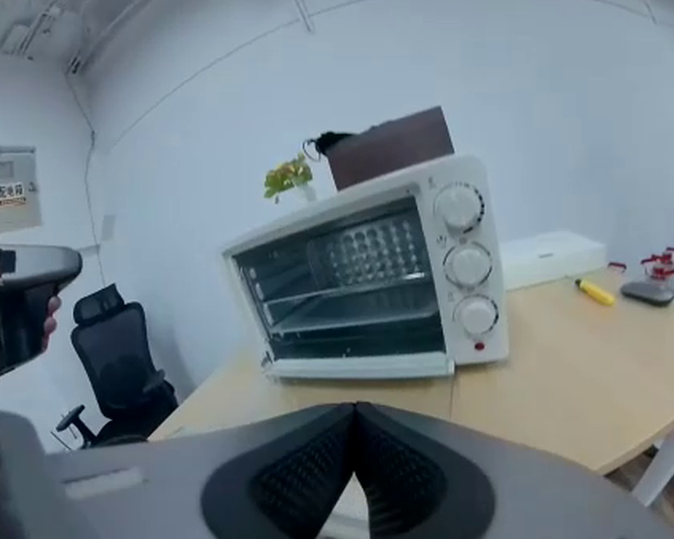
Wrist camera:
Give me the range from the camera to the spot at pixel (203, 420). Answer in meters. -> 0.362 m.
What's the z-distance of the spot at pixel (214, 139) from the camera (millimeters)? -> Looks like 1195 mm.
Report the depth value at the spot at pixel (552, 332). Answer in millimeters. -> About 282 mm from the camera.
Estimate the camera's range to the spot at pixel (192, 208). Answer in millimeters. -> Estimated at 1301 mm.
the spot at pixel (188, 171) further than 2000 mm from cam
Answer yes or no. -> no
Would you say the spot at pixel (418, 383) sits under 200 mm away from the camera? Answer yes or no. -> no
